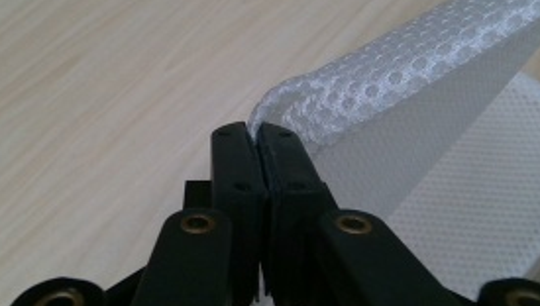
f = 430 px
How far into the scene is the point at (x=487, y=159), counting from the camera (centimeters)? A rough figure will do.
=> 25
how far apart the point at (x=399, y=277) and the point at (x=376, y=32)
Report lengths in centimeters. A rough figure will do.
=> 25
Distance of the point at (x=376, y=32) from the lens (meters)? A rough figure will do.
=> 0.29
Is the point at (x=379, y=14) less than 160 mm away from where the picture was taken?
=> nope
